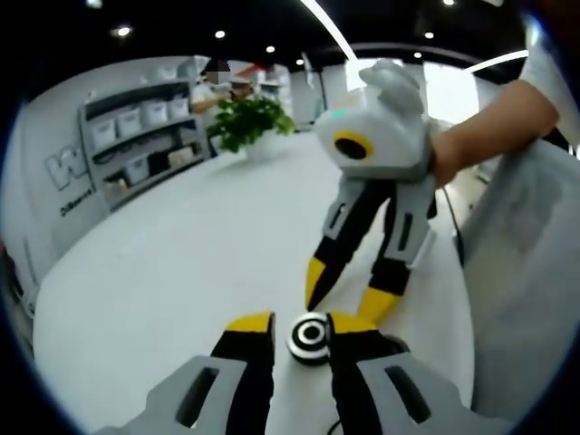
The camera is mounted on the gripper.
Which has the lower depth value, the spot at pixel column 220, row 114 or the spot at pixel column 266, row 183? Use a full sentence.
Between the spot at pixel column 220, row 114 and the spot at pixel column 266, row 183, the one more in the foreground is the spot at pixel column 266, row 183.
how far the spot at pixel column 220, row 114 from the spot at pixel column 312, row 352
Answer in mm. Use a full sentence.
The spot at pixel column 312, row 352 lies at a distance from the spot at pixel column 220, row 114 of about 826 mm.
What is the true 3D distance from the spot at pixel column 266, row 183 to the spot at pixel column 147, row 172? Answer in mm. Use a full sentence.
The estimated distance from the spot at pixel column 147, row 172 to the spot at pixel column 266, row 183 is 2079 mm.
Work out how far the spot at pixel column 265, row 92 is from the camera's viewpoint. Answer in mm. Use a full sentence.
In this image, the depth of the spot at pixel column 265, row 92 is roughly 3179 mm.
Looking at this photo, what's the depth of the spot at pixel column 188, row 141? Answer in mm. Use a full sentence.
As far as I can tell, the spot at pixel column 188, row 141 is 2362 mm from the camera.
quick check: the spot at pixel column 354, row 130 or the spot at pixel column 147, row 172 closer to cam? Use a full sentence.
In the comparison between the spot at pixel column 354, row 130 and the spot at pixel column 147, row 172, the closer to the camera is the spot at pixel column 354, row 130.
Report the depth value at the spot at pixel column 312, row 352. Answer in mm. Use a full sentence.
From the lens, the spot at pixel column 312, row 352 is about 114 mm away.
